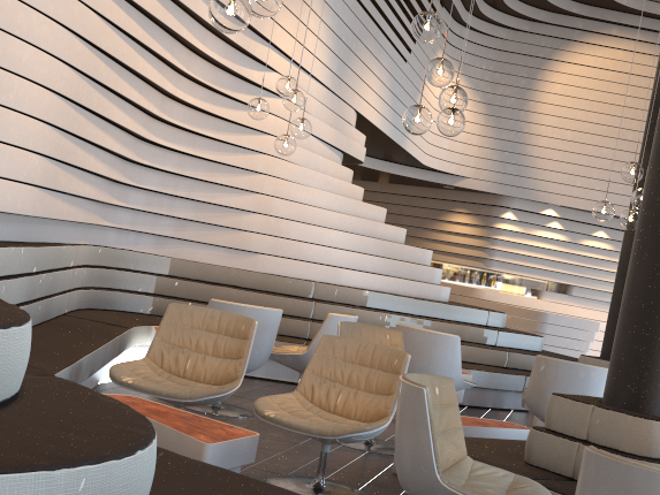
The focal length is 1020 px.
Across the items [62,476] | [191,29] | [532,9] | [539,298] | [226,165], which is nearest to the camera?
[62,476]

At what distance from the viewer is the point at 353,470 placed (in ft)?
18.8

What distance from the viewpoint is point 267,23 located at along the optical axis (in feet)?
28.4

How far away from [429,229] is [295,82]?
11.0m

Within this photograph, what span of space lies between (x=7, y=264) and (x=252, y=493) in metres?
3.40

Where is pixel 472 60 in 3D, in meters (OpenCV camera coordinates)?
(2.35, -3.07, 16.86)

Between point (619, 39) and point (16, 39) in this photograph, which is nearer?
point (16, 39)

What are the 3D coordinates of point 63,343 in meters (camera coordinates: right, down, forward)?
(-1.58, 0.57, 6.02)

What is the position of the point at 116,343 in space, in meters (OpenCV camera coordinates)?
(-1.45, 0.66, 6.93)

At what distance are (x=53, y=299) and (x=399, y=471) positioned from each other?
3880mm

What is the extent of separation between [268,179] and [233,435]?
5402 mm

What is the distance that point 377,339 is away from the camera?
6909 millimetres

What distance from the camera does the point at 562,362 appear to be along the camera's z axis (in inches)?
273

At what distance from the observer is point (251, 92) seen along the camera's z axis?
29.3 ft

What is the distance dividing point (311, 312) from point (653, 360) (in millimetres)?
5079

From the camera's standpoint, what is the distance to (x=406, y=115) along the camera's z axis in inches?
223

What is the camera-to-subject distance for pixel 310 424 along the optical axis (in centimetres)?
477

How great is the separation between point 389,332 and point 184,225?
280cm

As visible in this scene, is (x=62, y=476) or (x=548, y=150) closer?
(x=62, y=476)

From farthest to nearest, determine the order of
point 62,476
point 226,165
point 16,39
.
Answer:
point 226,165 → point 16,39 → point 62,476

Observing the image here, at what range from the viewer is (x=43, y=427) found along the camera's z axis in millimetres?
1996

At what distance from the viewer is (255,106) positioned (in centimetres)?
760

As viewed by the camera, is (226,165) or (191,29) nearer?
(191,29)
